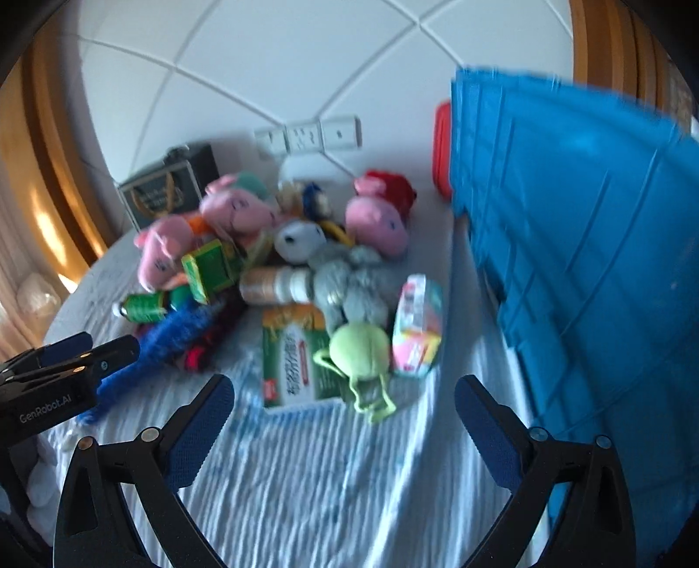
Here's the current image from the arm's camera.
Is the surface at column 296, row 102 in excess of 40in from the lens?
no
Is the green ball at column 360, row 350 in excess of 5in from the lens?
yes
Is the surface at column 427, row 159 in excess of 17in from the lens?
yes
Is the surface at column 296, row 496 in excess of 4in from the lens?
yes
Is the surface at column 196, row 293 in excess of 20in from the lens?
no
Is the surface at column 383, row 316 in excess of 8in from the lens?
yes
